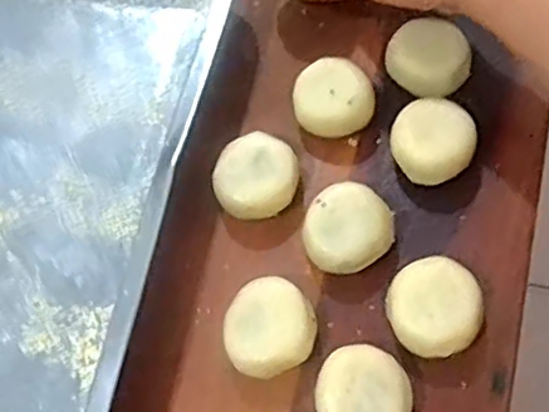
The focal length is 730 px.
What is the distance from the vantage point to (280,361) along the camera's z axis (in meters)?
0.413

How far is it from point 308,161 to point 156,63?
133 mm

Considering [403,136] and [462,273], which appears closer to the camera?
[462,273]

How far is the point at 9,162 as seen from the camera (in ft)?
1.663

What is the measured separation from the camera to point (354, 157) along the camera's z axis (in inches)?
19.06

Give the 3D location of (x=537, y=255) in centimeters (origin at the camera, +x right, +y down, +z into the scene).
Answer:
(39.9, 7.5, 109.1)

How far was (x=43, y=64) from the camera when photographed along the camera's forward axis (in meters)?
0.536

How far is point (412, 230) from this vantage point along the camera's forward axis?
45.8 cm

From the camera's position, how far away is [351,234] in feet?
1.420

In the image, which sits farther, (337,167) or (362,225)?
(337,167)

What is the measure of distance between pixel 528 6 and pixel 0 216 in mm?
354

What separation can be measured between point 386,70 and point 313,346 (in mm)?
197

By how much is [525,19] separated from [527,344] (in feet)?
2.628

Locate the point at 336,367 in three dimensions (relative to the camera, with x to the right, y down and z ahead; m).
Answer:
(0.034, 0.089, 0.400)

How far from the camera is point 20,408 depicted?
1.432ft

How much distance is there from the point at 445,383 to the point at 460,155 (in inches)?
5.56

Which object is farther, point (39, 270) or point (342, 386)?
point (39, 270)

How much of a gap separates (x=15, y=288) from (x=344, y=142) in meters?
0.231

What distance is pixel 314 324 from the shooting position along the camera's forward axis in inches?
16.79

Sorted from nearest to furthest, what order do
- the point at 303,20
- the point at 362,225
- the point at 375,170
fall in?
the point at 362,225 → the point at 375,170 → the point at 303,20

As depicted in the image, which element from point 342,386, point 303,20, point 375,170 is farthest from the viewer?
point 303,20

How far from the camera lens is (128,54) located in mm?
529

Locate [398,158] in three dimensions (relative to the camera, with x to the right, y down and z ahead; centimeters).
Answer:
(8.0, -3.0, 46.7)
